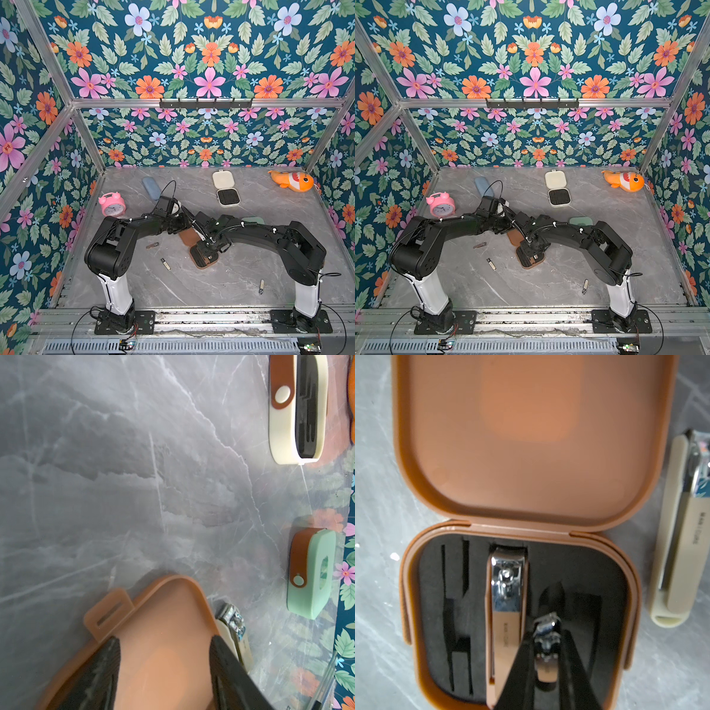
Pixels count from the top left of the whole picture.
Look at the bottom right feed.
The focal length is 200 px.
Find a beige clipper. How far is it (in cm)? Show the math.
Pixel: (691, 528)
Edges: (673, 627), (705, 432)
Span in pixels = √((705 − 673)² + (627 − 432)²) = 198 px
Actual span ≈ 8.7 cm
Depth = focal length × actual span ÷ span in pixels = 200 × 8.7 ÷ 198 = 8.8 cm
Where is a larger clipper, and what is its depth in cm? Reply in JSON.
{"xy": [507, 602], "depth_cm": 9.1}
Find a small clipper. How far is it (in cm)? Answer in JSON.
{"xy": [546, 651], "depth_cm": 8.8}
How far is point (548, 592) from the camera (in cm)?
9.5
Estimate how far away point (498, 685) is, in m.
0.102
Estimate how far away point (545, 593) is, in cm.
9.5
